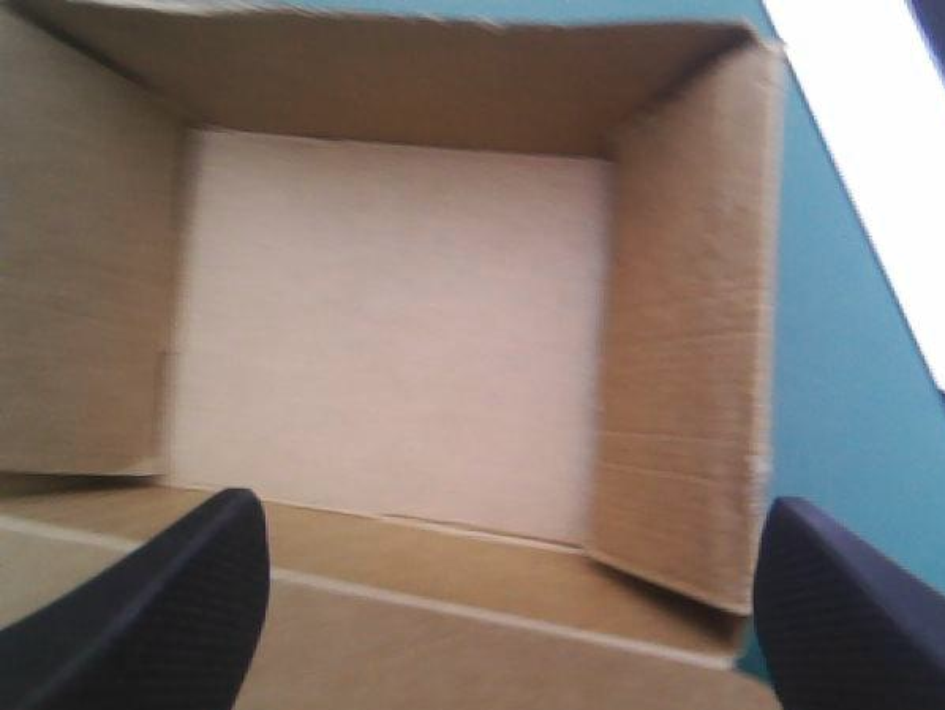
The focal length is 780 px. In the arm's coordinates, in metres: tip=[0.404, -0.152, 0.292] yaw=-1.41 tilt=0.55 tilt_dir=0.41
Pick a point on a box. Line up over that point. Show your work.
Box: at (430, 272)
Spot straight below the gripper: (579, 502)
Error right in the picture ≈ -0.069 m
Error up in the picture ≈ 0.103 m
Picture right, in the arm's axes = (cos(yaw), sin(yaw)) = (cos(-1.41), sin(-1.41)) = (0.160, -0.987)
Picture up, in the arm's axes = (-sin(yaw), cos(yaw)) = (0.987, 0.160)
Move = error right × picture right + error up × picture up = -0.069 × (0.160, -0.987) + 0.103 × (0.987, 0.160) = (0.091, 0.085) m
New position = tip + move = (0.404, -0.152) + (0.091, 0.085) = (0.495, -0.067) m
Distance to move = √(0.091² + 0.085²) = 0.125 m
Lined up to begin with (within 0.02 m)? 0.125 ≥ 0.02, so no
